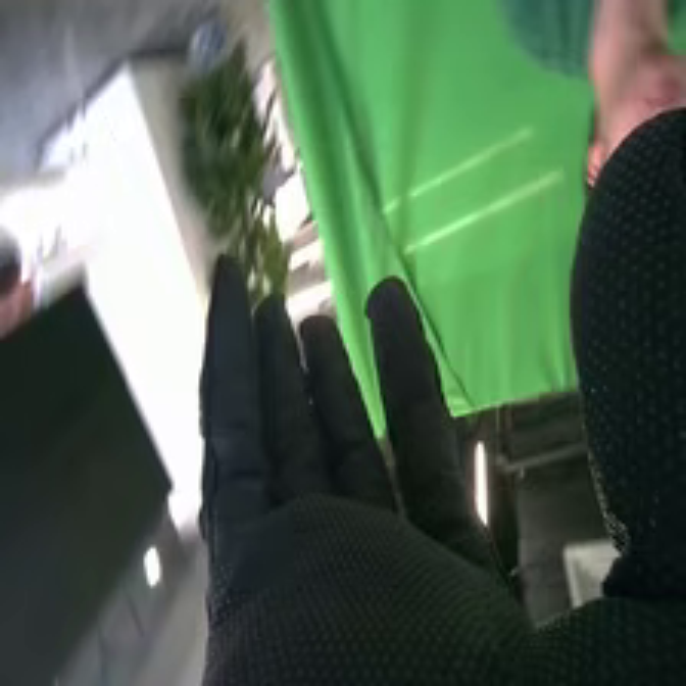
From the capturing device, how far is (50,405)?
0.644 meters

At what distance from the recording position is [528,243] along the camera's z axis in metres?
1.277

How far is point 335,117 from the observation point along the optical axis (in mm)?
1389

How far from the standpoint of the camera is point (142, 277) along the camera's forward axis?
2614mm

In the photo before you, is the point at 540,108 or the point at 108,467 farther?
the point at 540,108

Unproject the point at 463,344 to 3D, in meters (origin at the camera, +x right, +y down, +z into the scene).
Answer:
(0.491, 0.009, 1.443)

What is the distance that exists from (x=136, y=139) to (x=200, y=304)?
76.5cm

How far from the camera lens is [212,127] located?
104.47 inches

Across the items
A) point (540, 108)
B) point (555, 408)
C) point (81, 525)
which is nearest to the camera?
point (81, 525)

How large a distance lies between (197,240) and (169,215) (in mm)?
220

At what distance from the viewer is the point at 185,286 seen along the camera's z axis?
2594 millimetres

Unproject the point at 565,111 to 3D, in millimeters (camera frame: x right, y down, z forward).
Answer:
(726, -428, 1139)

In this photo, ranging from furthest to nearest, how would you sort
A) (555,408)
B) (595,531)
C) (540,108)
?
(555,408) → (595,531) → (540,108)

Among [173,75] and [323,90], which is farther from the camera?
[173,75]

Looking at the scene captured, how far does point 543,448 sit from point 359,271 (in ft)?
5.475

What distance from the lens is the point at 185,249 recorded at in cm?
254.1

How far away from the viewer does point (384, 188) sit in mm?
1383

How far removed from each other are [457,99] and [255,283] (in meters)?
2.018

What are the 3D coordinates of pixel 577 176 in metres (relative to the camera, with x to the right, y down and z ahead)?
(0.793, -0.318, 1.178)

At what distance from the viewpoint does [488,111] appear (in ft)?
3.942

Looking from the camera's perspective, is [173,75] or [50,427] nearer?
[50,427]

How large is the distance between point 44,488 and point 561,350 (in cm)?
155.7

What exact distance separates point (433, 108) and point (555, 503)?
1692 millimetres
